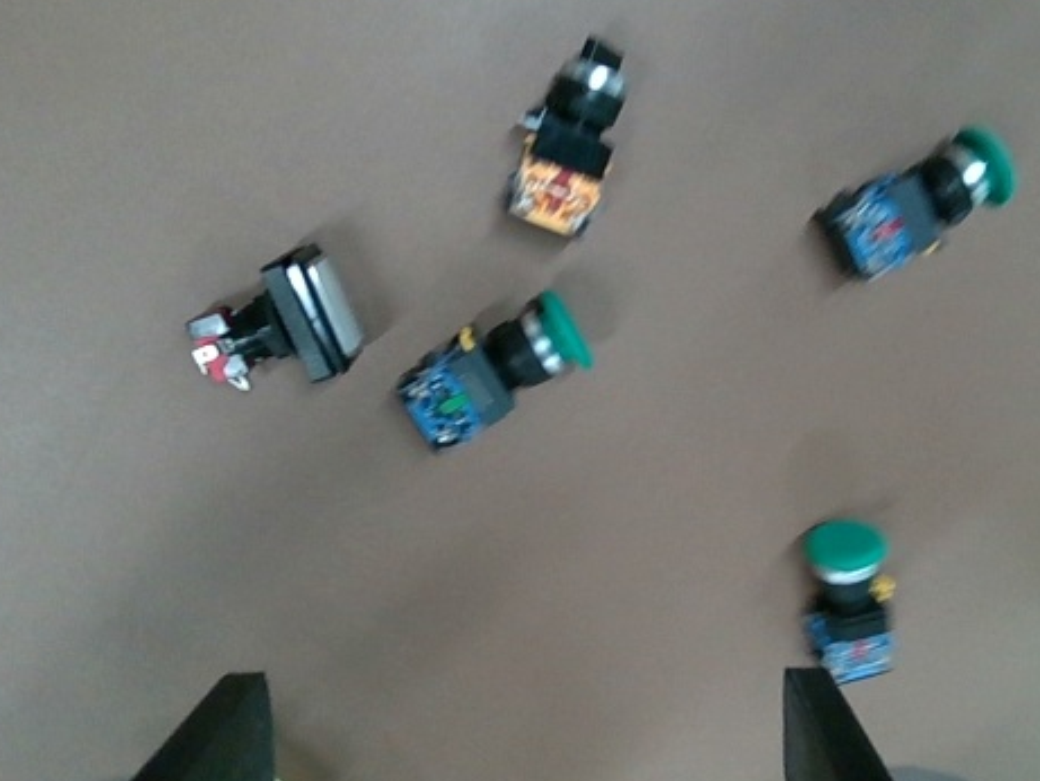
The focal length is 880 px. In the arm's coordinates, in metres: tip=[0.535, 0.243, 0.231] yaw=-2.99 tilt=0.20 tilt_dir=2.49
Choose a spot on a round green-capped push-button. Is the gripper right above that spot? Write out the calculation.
Round green-capped push-button: at (490, 369)
Where the gripper would land: (482, 384)
Offset right in the picture ≈ 0.004 m
Offset up in the picture ≈ 0.005 m
Picture right, in the arm's axes = (cos(yaw), sin(yaw)) = (cos(-2.99), sin(-2.99)) = (-0.989, -0.151)
Picture up, in the arm's axes = (-sin(yaw), cos(yaw)) = (0.151, -0.989)
Move = offset right · picture right + offset up · picture up = 0.004 · (-0.989, -0.151) + 0.005 · (0.151, -0.989) = (-0.003, -0.006) m
New position = tip + move = (0.535, 0.243) + (-0.003, -0.006) = (0.532, 0.237) m
Distance to move = √((-0.003)² + (-0.006)²) = 0.007 m
Lined up (within 0.02 m)? 0.007 < 0.02, so yes
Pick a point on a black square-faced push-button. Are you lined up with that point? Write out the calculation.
Black square-faced push-button: at (283, 319)
Where the gripper would land: (482, 384)
Offset right in the picture ≈ -0.076 m
Offset up in the picture ≈ 0.030 m
Picture right, in the arm's axes = (cos(yaw), sin(yaw)) = (cos(-2.99), sin(-2.99)) = (-0.989, -0.151)
Picture up, in the arm's axes = (-sin(yaw), cos(yaw)) = (0.151, -0.989)
Move = offset right · picture right + offset up · picture up = -0.076 · (-0.989, -0.151) + 0.030 · (0.151, -0.989) = (0.080, -0.018) m
New position = tip + move = (0.535, 0.243) + (0.080, -0.018) = (0.615, 0.225) m
Distance to move = √(0.080² + (-0.018)²) = 0.082 m
Lined up (within 0.02 m)? 0.082 ≥ 0.02, so no
